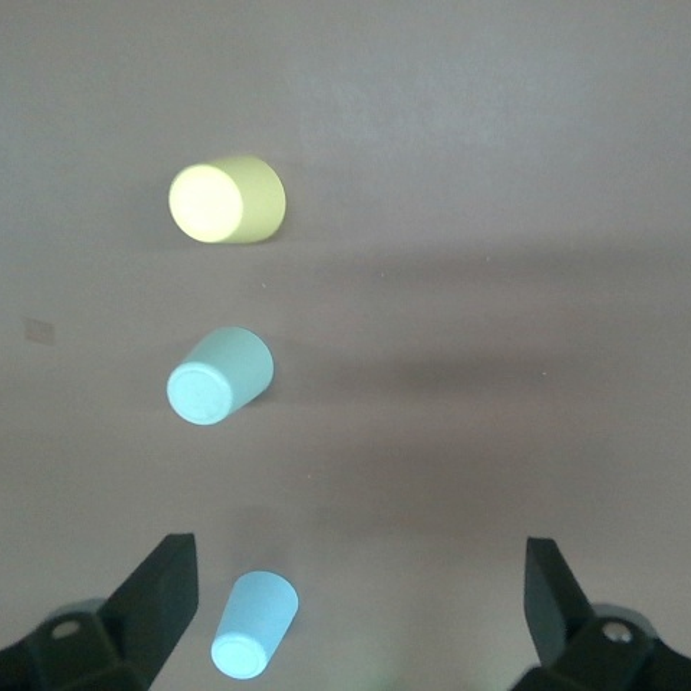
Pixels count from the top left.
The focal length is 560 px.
Question: Would pulling the yellow cup at 225,200 to the right bring it closer to the centre of the photo?
Answer: yes

Question: One statement says the light-blue cup at 229,367 is right of the image centre; another says it is left. Which should be accepted, the second or the first?
Answer: the second

Question: Working up from the photo's lower edge, would the yellow cup at 225,200 be met later than the light-blue cup at 229,367?
Answer: yes

Question: If someone viewed this photo upside down, would the yellow cup at 225,200 look lower than the light-blue cup at 229,367 to them?
Answer: yes

Question: Moving sideways at a steady speed, the yellow cup at 225,200 would exit the picture quickest by heading which way, right or left?
Answer: left

